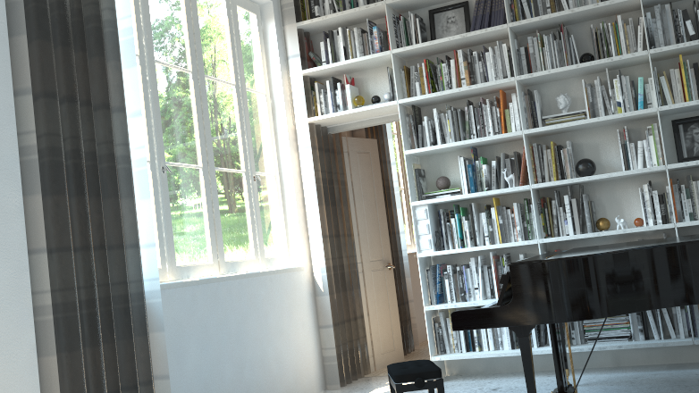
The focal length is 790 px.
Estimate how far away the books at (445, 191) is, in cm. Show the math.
Opposite edges: (424, 193), (461, 191)
Actual size ≈ 27.0 cm
Size in the image = sqrt((461 - 424)^2 + (193 - 191)^2) = 37 px
Distance = focal length * actual size / size in the image = 790 * 27.0 / 37 = 576.5 cm
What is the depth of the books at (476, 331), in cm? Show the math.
Opposite edges: (476, 304), (478, 352)
Actual size ≈ 33.9 cm
Size in the image = sqrt((478 - 476)^2 + (352 - 304)^2) = 48 px
Distance = focal length * actual size / size in the image = 790 * 33.9 / 48 = 557.9 cm
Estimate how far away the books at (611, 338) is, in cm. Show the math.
Opposite edges: (585, 340), (630, 336)
Actual size ≈ 30.0 cm
Size in the image = sqrt((630 - 585)^2 + (340 - 336)^2) = 45 px
Distance = focal length * actual size / size in the image = 790 * 30.0 / 45 = 526.7 cm
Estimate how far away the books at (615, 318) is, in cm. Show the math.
Opposite edges: (584, 322), (628, 317)
Actual size ≈ 29.6 cm
Size in the image = sqrt((628 - 584)^2 + (322 - 317)^2) = 44 px
Distance = focal length * actual size / size in the image = 790 * 29.6 / 44 = 531.5 cm
